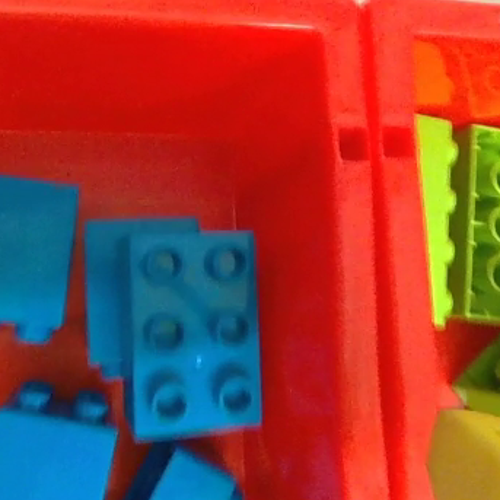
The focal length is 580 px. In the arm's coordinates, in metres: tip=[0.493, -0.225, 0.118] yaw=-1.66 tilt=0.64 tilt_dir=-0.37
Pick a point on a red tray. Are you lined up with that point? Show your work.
Red tray: at (210, 105)
Going straight down, the gripper lands at: (158, 408)
Gap right in the picture ≈ 0.019 m
Gap up in the picture ≈ 0.083 m
Picture right, in the arm's axes = (cos(yaw), sin(yaw)) = (cos(-1.66), sin(-1.66)) = (-0.089, -0.996)
Picture up, in the arm's axes = (-sin(yaw), cos(yaw)) = (0.996, -0.089)
Move = gap right × picture right + gap up × picture up = 0.019 × (-0.089, -0.996) + 0.083 × (0.996, -0.089) = (0.081, -0.026) m
Goal = tip + move = (0.493, -0.225) + (0.081, -0.026) = (0.574, -0.251) m
Length of the move = √(0.081² + (-0.026)²) = 0.085 m
Lined up (within 0.02 m)? 0.085 ≥ 0.02, so no
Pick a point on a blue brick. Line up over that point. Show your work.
Blue brick: at (6, 273)
Going straight down, the gripper lands at: (158, 408)
Gap right in the picture ≈ -0.037 m
Gap up in the picture ≈ 0.034 m
Picture right, in the arm's axes = (cos(yaw), sin(yaw)) = (cos(-1.66), sin(-1.66)) = (-0.089, -0.996)
Picture up, in the arm's axes = (-sin(yaw), cos(yaw)) = (0.996, -0.089)
Move = gap right × picture right + gap up × picture up = -0.037 × (-0.089, -0.996) + 0.034 × (0.996, -0.089) = (0.037, 0.034) m
Goal = tip + move = (0.493, -0.225) + (0.037, 0.034) = (0.530, -0.191) m
Length of the move = √(0.037² + 0.034²) = 0.050 m
Lined up before the move (within 0.02 m)? 0.050 ≥ 0.02, so no
